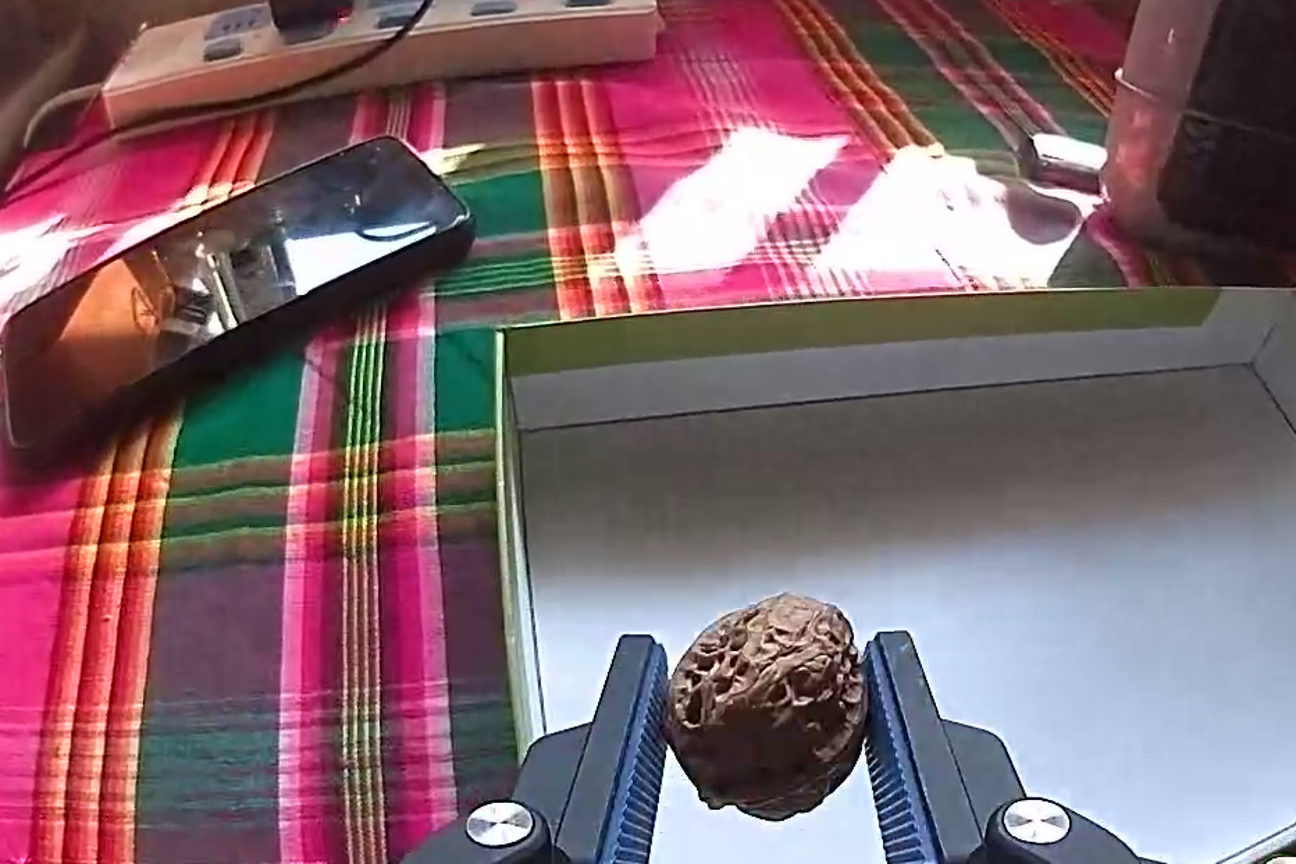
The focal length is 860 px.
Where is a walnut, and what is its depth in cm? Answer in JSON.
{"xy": [764, 697], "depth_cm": 10.1}
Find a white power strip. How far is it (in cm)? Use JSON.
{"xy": [579, 13], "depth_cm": 32.0}
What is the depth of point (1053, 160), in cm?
31.9
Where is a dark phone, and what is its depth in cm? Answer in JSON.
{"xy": [200, 295], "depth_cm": 21.2}
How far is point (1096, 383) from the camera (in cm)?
23.9
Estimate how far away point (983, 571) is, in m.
0.196
